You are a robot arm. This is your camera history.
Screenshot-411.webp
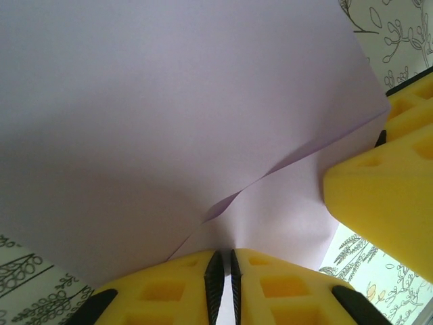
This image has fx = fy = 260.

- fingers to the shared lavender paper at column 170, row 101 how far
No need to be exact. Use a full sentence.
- The shared lavender paper at column 170, row 101 sits 2 inches from the gripper's fingertips.
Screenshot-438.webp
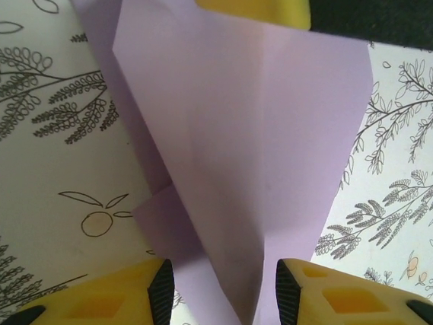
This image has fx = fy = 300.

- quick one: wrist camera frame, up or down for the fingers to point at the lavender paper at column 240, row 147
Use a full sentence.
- The gripper, to aim squarely at the lavender paper at column 240, row 147, must move in the image up.
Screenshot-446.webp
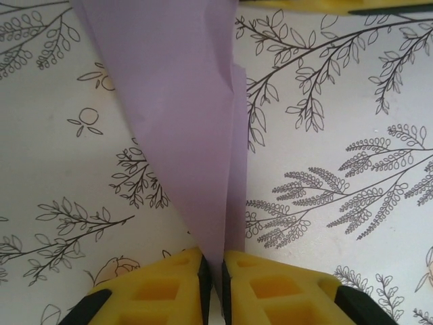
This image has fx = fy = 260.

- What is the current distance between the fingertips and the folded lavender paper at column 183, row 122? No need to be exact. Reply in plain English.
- Distance from the fingertips to the folded lavender paper at column 183, row 122: 2 inches.
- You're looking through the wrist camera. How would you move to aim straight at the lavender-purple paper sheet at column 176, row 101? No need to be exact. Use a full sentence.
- Relative to where the gripper currently aims, the lavender-purple paper sheet at column 176, row 101 lies 1 inch left and 2 inches up.
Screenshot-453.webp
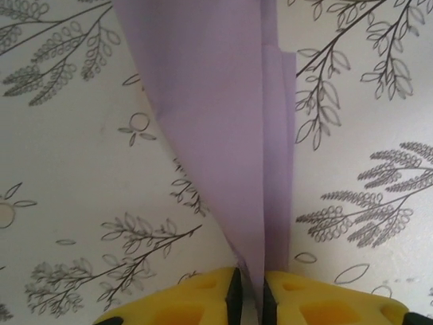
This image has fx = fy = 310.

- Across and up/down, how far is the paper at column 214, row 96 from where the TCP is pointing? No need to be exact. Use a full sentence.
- Lining the jaws up with the paper at column 214, row 96 requires a translation of 1 inch left and 2 inches up.
